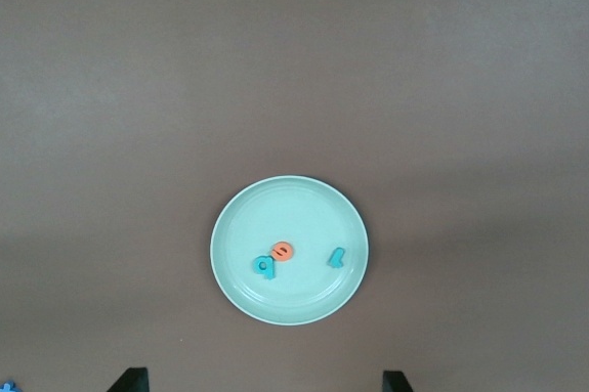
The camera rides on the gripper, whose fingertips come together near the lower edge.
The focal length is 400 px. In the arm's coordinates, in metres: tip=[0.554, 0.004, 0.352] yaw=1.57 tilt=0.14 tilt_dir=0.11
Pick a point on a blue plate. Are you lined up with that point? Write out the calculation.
Blue plate: pixel (296, 210)
Going straight down, the gripper lands at: (279, 212)
Offset right in the picture ~ 0.022 m
Offset up in the picture ~ 0.002 m
Picture right, in the arm's axes = (cos(yaw), sin(yaw)) = (cos(1.57), sin(1.57)) = (0.001, 1.000)
Picture up, in the arm's axes = (-sin(yaw), cos(yaw)) = (-1.000, 0.001)
Move = offset right * picture right + offset up * picture up = 0.022 * (0.001, 1.000) + 0.002 * (-1.000, 0.001) = (-0.002, 0.022) m
New position = tip + move = (0.554, 0.004) + (-0.002, 0.022) = (0.552, 0.026) m
Distance to move = sqrt((-0.002)**2 + 0.022**2) = 0.022 m
Lined up (within 0.02 m)? 0.022 >= 0.02, so no
